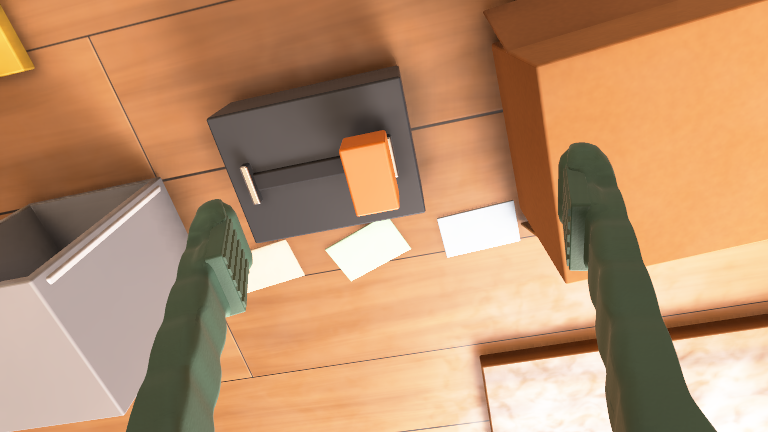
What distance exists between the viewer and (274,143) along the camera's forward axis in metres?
0.362

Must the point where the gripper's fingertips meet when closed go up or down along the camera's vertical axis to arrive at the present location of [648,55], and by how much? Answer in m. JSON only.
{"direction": "up", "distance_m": 0.087}

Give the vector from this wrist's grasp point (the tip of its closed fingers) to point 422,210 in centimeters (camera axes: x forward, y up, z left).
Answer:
(21.1, 0.1, -3.0)

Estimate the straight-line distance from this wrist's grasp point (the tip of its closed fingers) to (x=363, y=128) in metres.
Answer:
0.191

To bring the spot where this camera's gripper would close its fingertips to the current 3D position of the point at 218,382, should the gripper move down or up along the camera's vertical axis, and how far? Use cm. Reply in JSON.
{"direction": "down", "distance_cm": 4.9}

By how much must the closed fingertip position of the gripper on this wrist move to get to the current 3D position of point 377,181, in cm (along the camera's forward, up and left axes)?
(14.5, 2.2, 0.9)

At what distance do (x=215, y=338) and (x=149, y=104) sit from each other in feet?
1.163

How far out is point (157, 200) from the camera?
428mm

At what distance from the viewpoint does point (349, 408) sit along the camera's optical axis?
1.939ft

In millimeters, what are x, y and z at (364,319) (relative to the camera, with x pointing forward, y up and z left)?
(521, -123, 23)

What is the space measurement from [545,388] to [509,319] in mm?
106

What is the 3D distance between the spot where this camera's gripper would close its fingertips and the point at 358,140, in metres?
0.156

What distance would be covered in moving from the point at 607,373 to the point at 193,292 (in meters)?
0.110

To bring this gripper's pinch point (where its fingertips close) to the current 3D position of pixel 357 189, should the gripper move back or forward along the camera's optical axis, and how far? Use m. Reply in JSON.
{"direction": "forward", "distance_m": 0.148}

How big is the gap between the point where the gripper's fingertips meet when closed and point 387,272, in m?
0.320

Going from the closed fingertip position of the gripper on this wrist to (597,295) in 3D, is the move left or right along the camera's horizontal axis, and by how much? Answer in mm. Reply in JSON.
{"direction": "right", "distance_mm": 49}

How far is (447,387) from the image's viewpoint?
0.570 meters

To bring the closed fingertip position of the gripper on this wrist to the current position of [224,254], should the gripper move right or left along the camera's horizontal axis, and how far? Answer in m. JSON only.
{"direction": "left", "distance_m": 0.058}

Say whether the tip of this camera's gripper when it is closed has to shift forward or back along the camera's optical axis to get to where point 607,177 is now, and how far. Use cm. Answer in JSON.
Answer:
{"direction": "back", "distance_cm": 3.2}

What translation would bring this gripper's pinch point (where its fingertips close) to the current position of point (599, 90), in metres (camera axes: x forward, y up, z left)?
(0.081, 0.070, -0.122)
